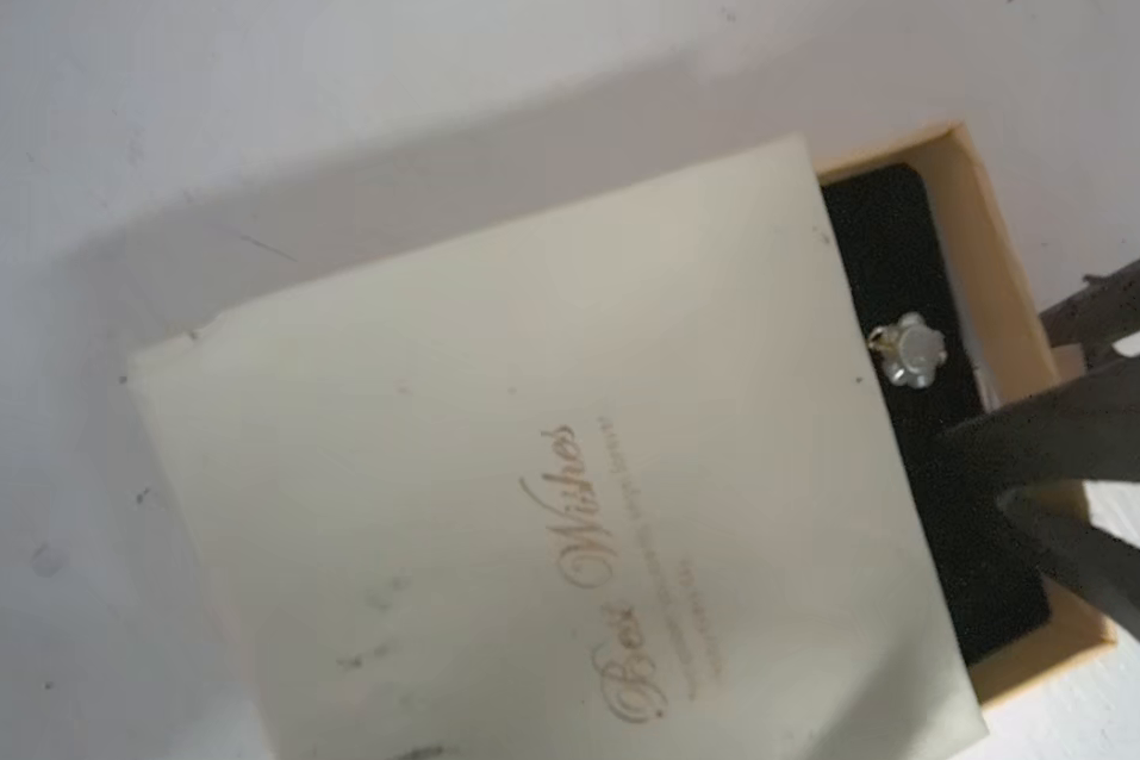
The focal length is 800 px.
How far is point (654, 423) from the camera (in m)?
0.113
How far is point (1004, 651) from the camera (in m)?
0.151
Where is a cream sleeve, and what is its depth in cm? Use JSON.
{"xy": [504, 478], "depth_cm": 10.7}
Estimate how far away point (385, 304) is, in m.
0.107
